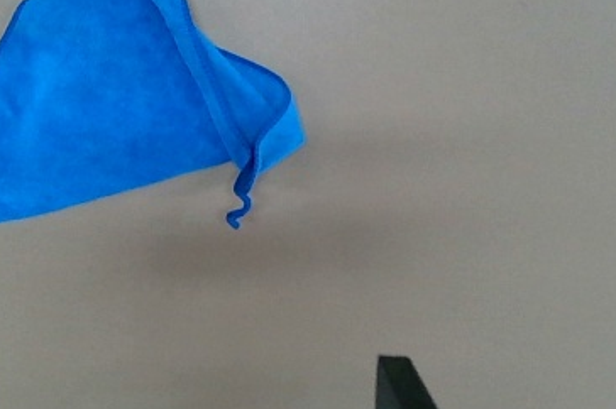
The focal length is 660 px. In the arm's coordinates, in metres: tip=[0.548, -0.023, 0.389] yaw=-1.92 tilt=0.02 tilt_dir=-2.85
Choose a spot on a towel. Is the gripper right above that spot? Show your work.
Towel: at (102, 95)
Going straight down, the gripper lands at: (210, 140)
Gap right in the image ≈ -0.089 m
Gap up in the image ≈ 0.040 m
Image right, in the arm's axes = (cos(yaw), sin(yaw)) = (cos(-1.92), sin(-1.92)) = (-0.342, -0.940)
Image up, in the arm's axes = (-sin(yaw), cos(yaw)) = (0.940, -0.342)
Move = gap right × image right + gap up × image up = -0.089 × (-0.342, -0.940) + 0.040 × (0.940, -0.342) = (0.068, 0.070) m
New position = tip + move = (0.548, -0.023) + (0.068, 0.070) = (0.616, 0.047) m
Length of the move = √(0.068² + 0.070²) = 0.098 m
Lined up (within 0.02 m)? 0.098 ≥ 0.02, so no
